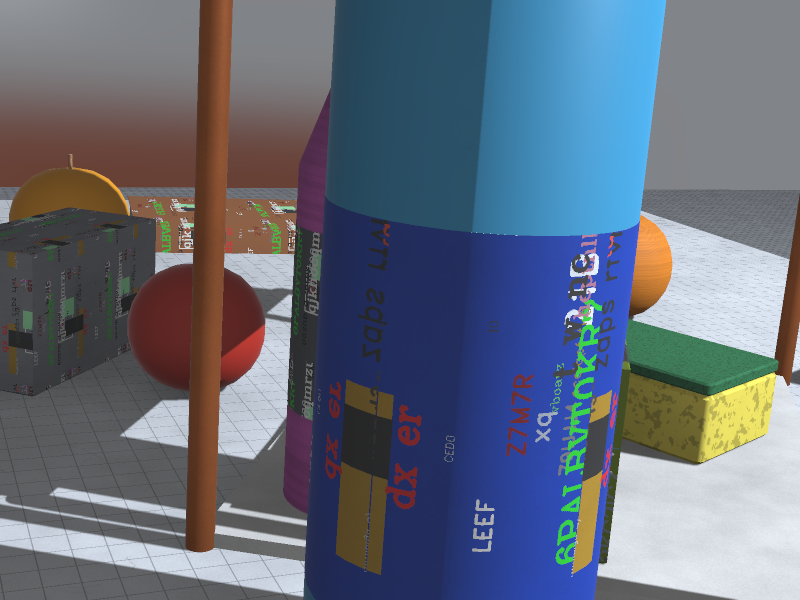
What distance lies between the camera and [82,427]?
568mm

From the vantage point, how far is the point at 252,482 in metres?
0.50

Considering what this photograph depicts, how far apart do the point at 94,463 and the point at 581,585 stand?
0.884ft

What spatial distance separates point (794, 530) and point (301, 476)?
0.21 meters

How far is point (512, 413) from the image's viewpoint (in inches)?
11.93

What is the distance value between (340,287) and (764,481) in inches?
12.08

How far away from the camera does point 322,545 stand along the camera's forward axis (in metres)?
0.34

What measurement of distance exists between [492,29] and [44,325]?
15.40 inches

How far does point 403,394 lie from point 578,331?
1.88 inches

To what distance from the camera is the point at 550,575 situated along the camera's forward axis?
321 mm

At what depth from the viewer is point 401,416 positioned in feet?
1.01

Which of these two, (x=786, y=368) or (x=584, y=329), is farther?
(x=786, y=368)

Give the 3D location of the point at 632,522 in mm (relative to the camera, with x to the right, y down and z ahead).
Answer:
(96, 92, 491)

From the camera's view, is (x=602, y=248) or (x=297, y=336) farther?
(x=297, y=336)

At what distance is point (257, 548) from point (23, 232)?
269mm

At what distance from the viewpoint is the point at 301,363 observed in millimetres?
467

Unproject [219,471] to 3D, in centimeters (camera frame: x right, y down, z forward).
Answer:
(-8.0, 7.6, 52.8)

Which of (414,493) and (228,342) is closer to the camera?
(414,493)

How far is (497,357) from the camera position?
29.9 centimetres

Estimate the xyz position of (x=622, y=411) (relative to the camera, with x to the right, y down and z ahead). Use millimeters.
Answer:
(82, 41, 436)

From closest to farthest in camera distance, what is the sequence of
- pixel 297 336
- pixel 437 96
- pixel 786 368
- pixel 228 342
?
pixel 437 96
pixel 297 336
pixel 228 342
pixel 786 368

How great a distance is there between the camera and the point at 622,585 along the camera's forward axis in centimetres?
43.6

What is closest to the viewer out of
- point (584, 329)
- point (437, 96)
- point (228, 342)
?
point (437, 96)
